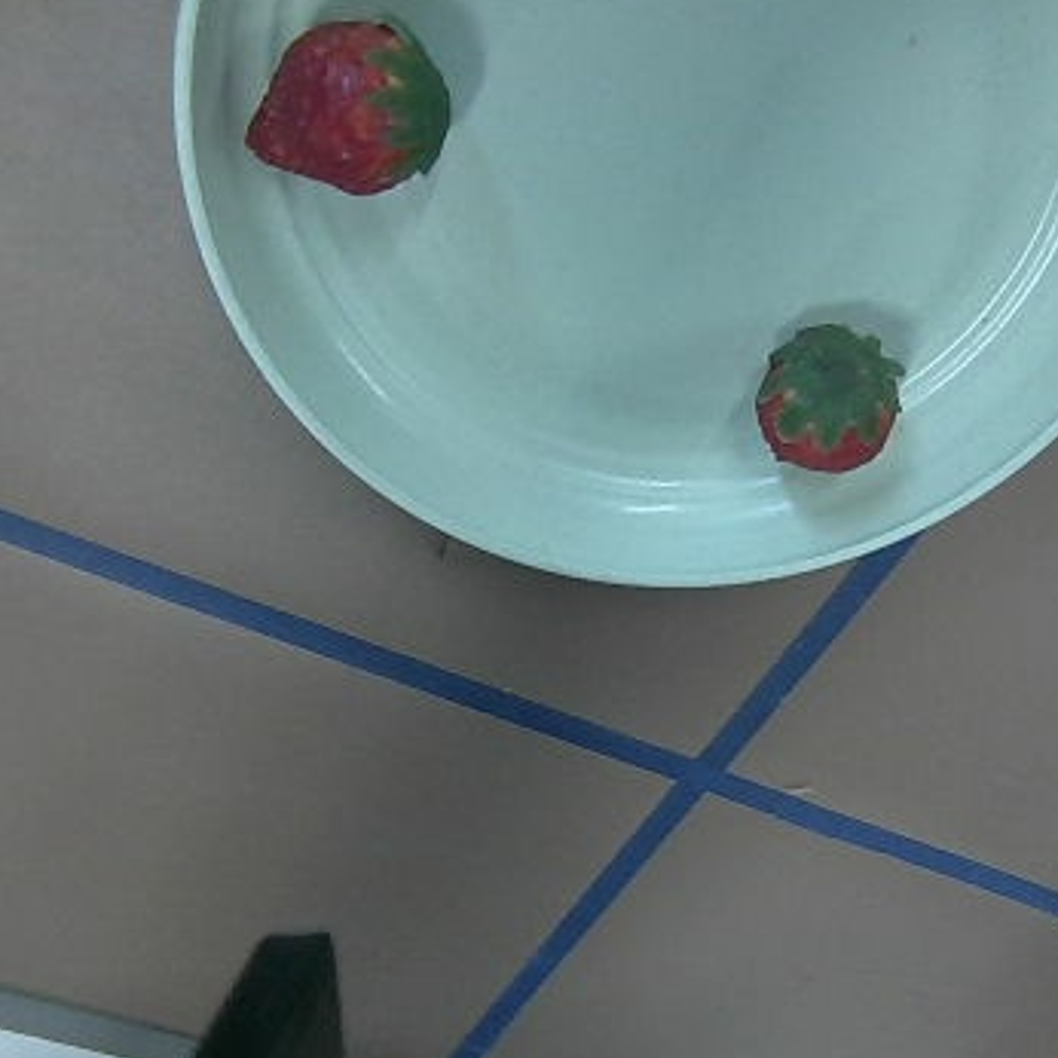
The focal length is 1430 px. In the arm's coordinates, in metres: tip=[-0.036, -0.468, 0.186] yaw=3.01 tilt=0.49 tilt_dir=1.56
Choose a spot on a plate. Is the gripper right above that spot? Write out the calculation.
Plate: pixel (912, 111)
Spot straight below the gripper: (671, 243)
Offset right in the picture ≈ 0.048 m
Offset up in the picture ≈ 0.026 m
Picture right, in the arm's axes = (cos(yaw), sin(yaw)) = (cos(3.01), sin(3.01)) = (-0.991, 0.131)
Picture up, in the arm's axes = (-sin(yaw), cos(yaw)) = (-0.131, -0.991)
Move = offset right · picture right + offset up · picture up = 0.048 · (-0.991, 0.131) + 0.026 · (-0.131, -0.991) = (-0.051, -0.019) m
Goal = tip + move = (-0.036, -0.468) + (-0.051, -0.019) = (-0.087, -0.487) m
Length of the move = √((-0.051)² + (-0.019)²) = 0.054 m
Lined up (within 0.02 m)? 0.054 ≥ 0.02, so no
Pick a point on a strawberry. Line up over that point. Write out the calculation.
Strawberry: pixel (353, 111)
Spot straight below the gripper: (671, 243)
Offset right in the picture ≈ -0.058 m
Offset up in the picture ≈ 0.040 m
Picture right, in the arm's axes = (cos(yaw), sin(yaw)) = (cos(3.01), sin(3.01)) = (-0.991, 0.131)
Picture up, in the arm's axes = (-sin(yaw), cos(yaw)) = (-0.131, -0.991)
Move = offset right · picture right + offset up · picture up = -0.058 · (-0.991, 0.131) + 0.040 · (-0.131, -0.991) = (0.052, -0.047) m
Goal = tip + move = (-0.036, -0.468) + (0.052, -0.047) = (0.016, -0.515) m
Length of the move = √(0.052² + (-0.047)²) = 0.070 m
Lined up before moving (within 0.02 m)? 0.070 ≥ 0.02, so no
